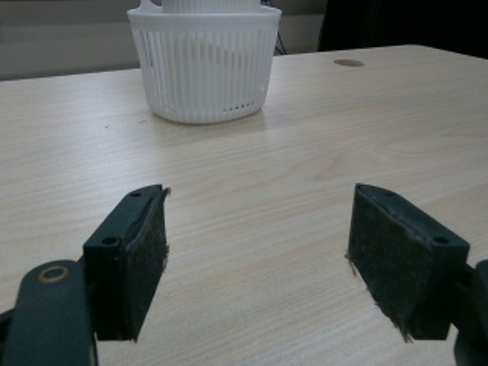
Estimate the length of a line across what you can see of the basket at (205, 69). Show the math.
Real span: about 12.6 cm
Edge pixels: (141, 61), (272, 61)
Span in the image = 272 - 141 = 131 px
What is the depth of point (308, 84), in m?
0.457
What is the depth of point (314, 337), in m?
0.143
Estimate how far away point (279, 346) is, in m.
0.139
